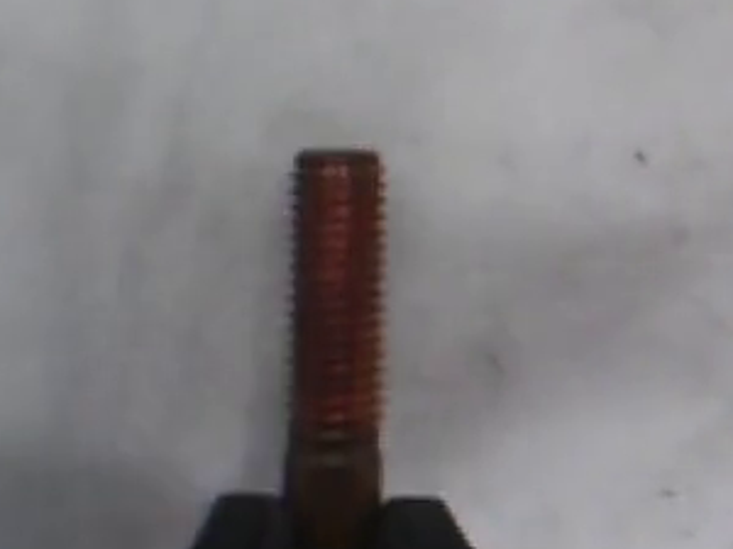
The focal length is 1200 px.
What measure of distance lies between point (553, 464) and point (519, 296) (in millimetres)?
25

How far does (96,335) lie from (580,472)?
6.7cm

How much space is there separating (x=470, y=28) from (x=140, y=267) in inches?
1.64

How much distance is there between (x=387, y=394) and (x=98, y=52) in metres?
0.051

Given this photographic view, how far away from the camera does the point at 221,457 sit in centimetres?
13.0

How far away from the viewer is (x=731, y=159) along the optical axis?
14.7 cm

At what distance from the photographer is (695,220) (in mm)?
147

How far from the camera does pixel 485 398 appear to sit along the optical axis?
0.143m

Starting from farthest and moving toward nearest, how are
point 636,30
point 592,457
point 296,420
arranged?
point 592,457 > point 636,30 > point 296,420

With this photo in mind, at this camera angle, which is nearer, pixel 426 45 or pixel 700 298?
pixel 426 45

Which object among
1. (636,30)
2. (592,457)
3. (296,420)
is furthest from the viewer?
(592,457)

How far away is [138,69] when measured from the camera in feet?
0.363

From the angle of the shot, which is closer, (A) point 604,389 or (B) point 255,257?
(B) point 255,257

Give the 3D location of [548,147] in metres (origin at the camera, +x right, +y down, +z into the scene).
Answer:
(0.020, -0.014, 0.134)

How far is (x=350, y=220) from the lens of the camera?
4.27 inches

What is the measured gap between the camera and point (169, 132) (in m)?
0.114

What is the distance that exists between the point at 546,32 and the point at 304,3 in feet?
0.092

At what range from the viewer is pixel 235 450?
0.130m

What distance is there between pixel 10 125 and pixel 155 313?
2.4 centimetres

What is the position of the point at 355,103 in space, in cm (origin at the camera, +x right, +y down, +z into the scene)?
(-0.1, -1.7, 12.2)

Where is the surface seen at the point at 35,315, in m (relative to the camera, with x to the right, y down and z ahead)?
(-0.032, 0.004, 0.115)

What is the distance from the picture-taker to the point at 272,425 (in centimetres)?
13.1

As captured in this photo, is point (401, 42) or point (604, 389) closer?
point (401, 42)
